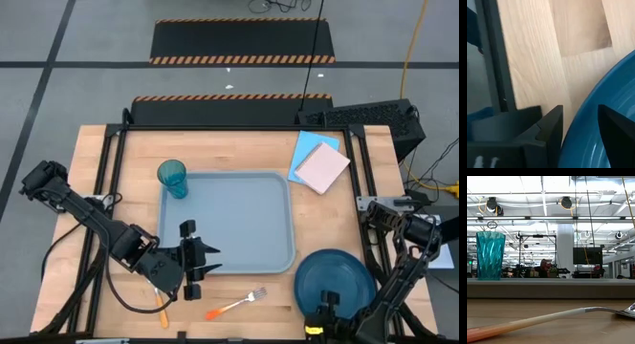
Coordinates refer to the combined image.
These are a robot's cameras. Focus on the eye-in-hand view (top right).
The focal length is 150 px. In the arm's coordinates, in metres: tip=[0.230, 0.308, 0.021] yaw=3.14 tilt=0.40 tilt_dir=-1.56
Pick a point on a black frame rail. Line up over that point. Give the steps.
Black frame rail: pixel (492, 51)
Where the gripper would land: (580, 110)
Gap right in the image ≈ -0.071 m
Gap up in the image ≈ 0.047 m
Image right, in the arm's axes = (cos(yaw), sin(yaw)) = (cos(3.14), sin(3.14)) = (-1.000, 0.002)
Image up, in the arm's axes = (-sin(yaw), cos(yaw)) = (-0.002, -1.000)
Move = gap right × image right + gap up × image up = -0.071 × (-1.000, 0.002) + 0.047 × (-0.002, -1.000) = (0.071, -0.047) m
Target = tip + move = (0.230, 0.308) + (0.071, -0.047) = (0.301, 0.261) m
Length of the move = √(0.071² + (-0.047)²) = 0.085 m
Lined up before the move (within 0.02 m)? 0.085 ≥ 0.02, so no
